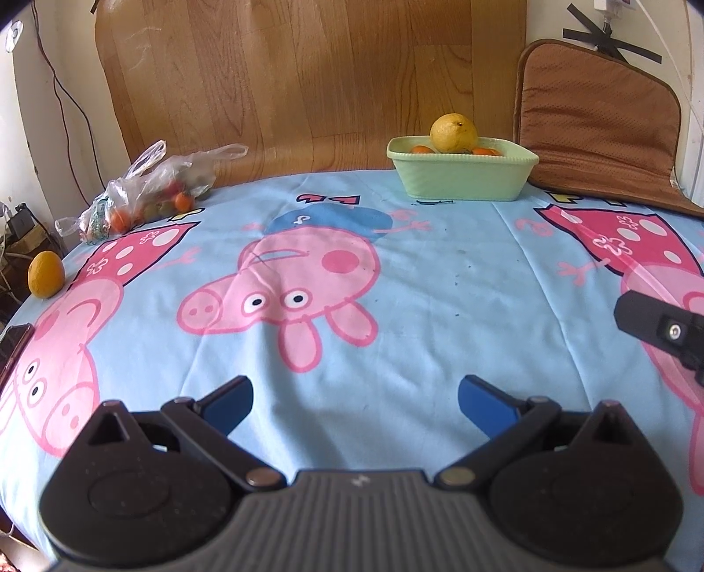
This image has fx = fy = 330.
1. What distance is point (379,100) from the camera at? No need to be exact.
444 mm
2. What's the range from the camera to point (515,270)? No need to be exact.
229 mm
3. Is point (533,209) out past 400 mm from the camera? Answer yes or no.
No
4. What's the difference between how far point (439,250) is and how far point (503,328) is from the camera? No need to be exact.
73 mm
